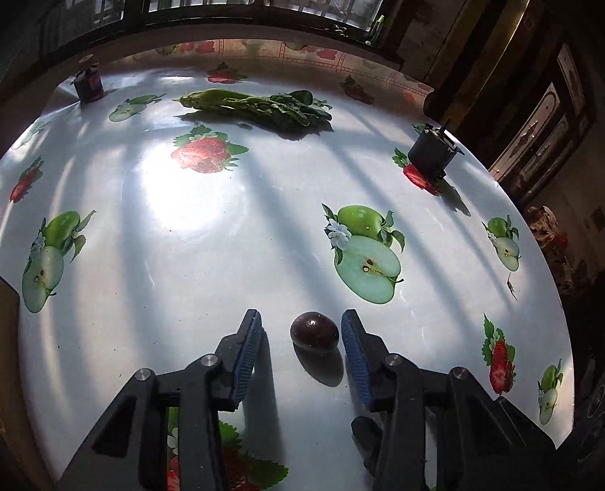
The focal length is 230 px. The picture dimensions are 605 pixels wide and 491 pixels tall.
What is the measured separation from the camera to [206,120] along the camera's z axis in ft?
0.734

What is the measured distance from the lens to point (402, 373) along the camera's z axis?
69 millimetres

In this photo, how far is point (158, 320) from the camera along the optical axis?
0.112m

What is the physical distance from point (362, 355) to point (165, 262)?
0.410ft

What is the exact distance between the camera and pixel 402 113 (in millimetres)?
422

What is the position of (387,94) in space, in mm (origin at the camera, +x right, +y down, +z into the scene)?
(198, -367, 416)

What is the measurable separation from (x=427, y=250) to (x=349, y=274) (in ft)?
0.315

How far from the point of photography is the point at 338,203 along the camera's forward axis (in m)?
0.197

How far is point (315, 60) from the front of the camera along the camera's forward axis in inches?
13.77

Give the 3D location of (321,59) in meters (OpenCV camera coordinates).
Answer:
(0.041, -0.398, 0.349)

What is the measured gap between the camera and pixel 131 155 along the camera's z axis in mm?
170

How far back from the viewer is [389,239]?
19.2 centimetres

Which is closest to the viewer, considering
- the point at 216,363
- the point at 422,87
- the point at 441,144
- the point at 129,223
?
the point at 216,363

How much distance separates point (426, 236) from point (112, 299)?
26.8cm

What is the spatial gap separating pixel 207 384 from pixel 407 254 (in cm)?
18.1

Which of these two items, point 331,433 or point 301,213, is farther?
point 301,213

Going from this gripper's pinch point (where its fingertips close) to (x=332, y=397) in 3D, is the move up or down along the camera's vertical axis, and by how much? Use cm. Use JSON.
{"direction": "down", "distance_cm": 4.8}

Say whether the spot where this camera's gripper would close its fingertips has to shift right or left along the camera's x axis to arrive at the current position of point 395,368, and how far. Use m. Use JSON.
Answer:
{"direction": "right", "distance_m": 0.034}

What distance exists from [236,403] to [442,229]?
252 mm

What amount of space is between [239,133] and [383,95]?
15.51 inches

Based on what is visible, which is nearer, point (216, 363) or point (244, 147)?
point (216, 363)

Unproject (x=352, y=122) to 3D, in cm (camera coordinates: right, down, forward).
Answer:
(7.8, -19.9, 30.5)

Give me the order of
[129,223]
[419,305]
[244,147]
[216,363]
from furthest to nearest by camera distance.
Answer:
1. [244,147]
2. [419,305]
3. [129,223]
4. [216,363]

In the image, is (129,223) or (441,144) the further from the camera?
(441,144)

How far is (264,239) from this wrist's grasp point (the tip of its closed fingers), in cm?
5.9

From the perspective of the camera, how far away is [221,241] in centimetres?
14.9

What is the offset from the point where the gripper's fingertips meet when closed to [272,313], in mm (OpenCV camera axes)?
(-17, 0, 3)
